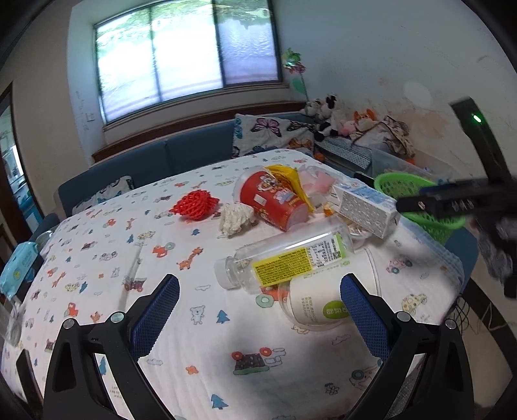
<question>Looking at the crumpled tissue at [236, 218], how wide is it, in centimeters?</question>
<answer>6.3 cm</answer>
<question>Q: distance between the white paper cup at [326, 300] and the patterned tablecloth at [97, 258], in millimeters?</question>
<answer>443 mm</answer>
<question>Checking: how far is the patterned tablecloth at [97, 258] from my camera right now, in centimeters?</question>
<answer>32.3 cm</answer>
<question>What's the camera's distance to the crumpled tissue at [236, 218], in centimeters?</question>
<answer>31.5 cm</answer>
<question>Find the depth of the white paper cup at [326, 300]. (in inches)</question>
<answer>6.2 in</answer>
